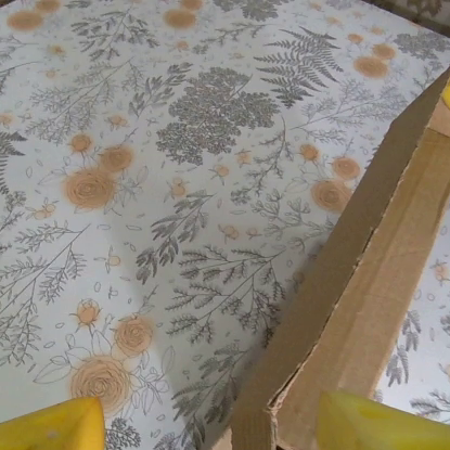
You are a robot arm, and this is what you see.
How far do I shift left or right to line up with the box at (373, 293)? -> 69 millimetres right
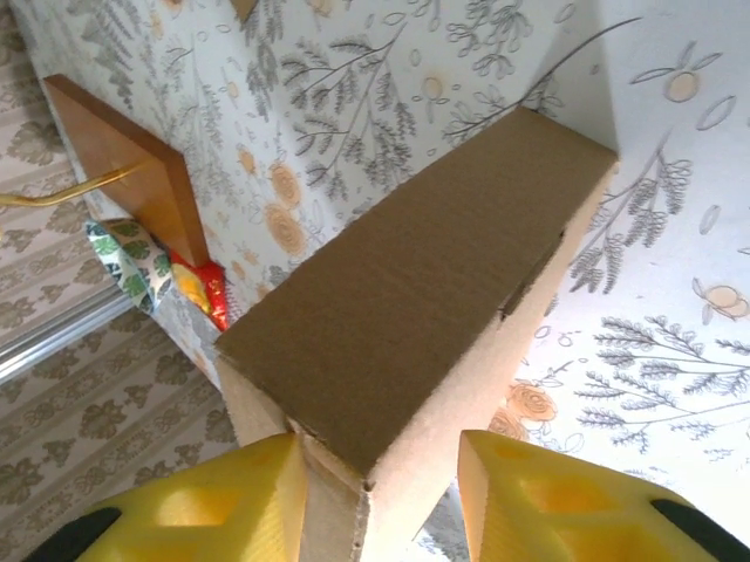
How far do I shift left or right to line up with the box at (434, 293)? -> 11 millimetres right
